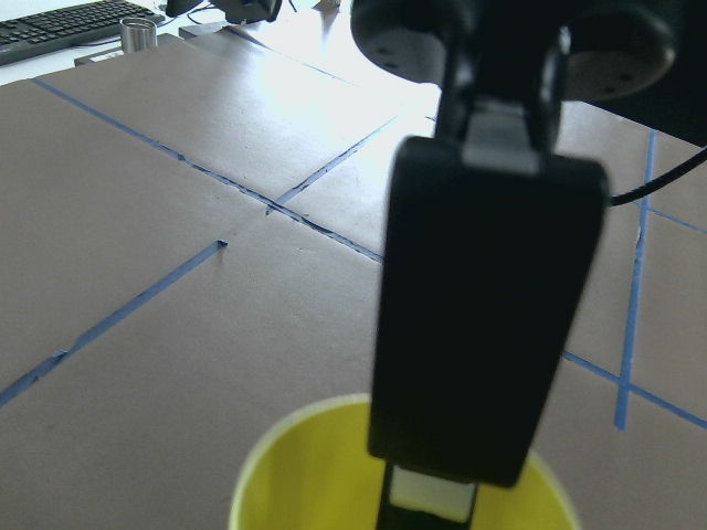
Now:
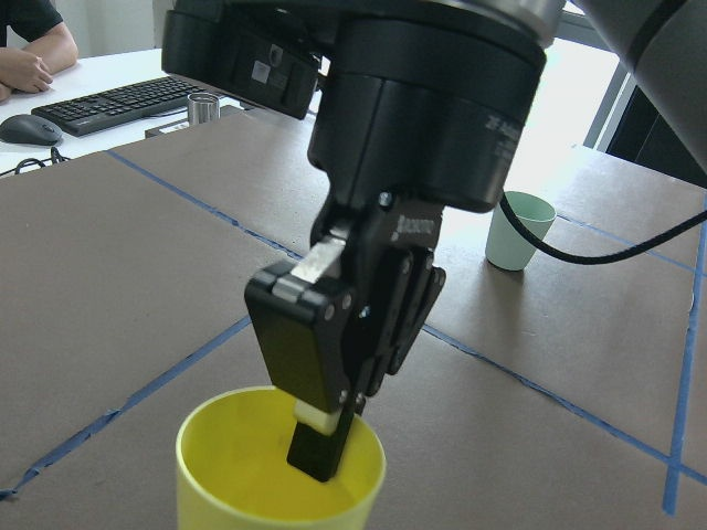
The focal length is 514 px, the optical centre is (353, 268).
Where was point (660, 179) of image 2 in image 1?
[608, 118]
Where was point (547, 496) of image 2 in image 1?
hidden
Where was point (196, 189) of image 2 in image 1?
[136, 121]
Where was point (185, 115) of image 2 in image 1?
[118, 44]
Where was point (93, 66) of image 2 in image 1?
out of view
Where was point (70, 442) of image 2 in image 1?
[15, 386]
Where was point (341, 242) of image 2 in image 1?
moved
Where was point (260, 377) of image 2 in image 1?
[217, 315]
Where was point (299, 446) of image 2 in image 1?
moved
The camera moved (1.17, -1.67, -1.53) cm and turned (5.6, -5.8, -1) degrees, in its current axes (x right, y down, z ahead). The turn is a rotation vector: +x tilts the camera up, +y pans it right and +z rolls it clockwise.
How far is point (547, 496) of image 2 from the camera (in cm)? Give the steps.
Same point in image 1: hidden, so can't triangulate
Estimated depth: about 40.7 cm
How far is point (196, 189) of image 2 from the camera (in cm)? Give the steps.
Same point in image 1: (136, 121)
Lens distortion: small
With the camera's turn undone = (136, 121) rotated by (-5.6, 5.8, 1) degrees = (201, 175)
Disparity in y = 175 - 189 = -14 px
Pixels from centre = 175 - 268 = -93 px
Depth = (focal length * move down - pixels from centre * move ahead) / disparity = (514 * (-1.67) - (-93) * (-1.53)) / (-14) = (-858.38 - 142.29) / (-14) = -1000.67 / (-14) = 71.5 cm
